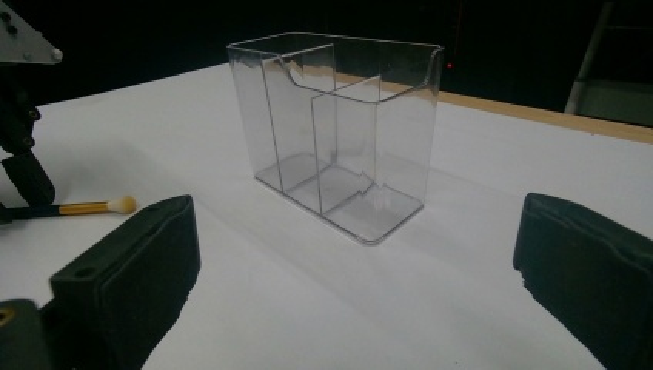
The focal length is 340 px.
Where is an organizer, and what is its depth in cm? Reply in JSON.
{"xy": [322, 79], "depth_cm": 23.5}
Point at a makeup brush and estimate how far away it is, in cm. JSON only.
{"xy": [119, 205], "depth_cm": 23.5}
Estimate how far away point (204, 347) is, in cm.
14.8
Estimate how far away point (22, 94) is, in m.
0.243
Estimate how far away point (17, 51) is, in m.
0.231
